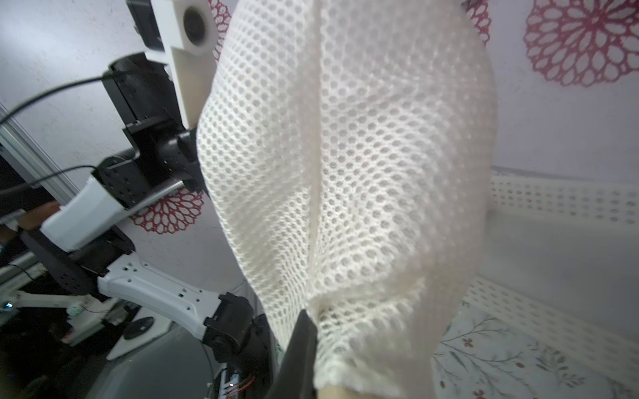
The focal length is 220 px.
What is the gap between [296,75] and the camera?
7.3cm

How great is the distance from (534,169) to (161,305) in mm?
886

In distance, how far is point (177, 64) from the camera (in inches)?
6.54

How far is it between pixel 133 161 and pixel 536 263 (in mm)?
606

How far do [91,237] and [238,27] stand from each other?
415 millimetres

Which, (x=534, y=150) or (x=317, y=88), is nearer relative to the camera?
(x=317, y=88)

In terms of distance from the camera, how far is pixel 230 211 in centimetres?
10.7

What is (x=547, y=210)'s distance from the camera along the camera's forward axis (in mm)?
422

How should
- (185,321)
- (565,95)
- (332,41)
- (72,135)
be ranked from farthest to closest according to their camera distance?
(72,135) > (565,95) > (185,321) > (332,41)

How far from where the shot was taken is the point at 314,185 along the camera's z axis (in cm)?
8.9

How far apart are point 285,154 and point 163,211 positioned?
0.70 meters

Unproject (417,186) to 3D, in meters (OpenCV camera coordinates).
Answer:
(0.029, -0.002, 0.065)

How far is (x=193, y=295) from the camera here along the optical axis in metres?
0.41

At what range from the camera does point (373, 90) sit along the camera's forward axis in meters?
0.07

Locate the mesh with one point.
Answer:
(345, 156)

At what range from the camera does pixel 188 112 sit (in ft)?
0.62

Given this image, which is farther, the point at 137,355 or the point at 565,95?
the point at 137,355

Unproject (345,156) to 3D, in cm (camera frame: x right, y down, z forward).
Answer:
(1.0, -1.2, 7.6)
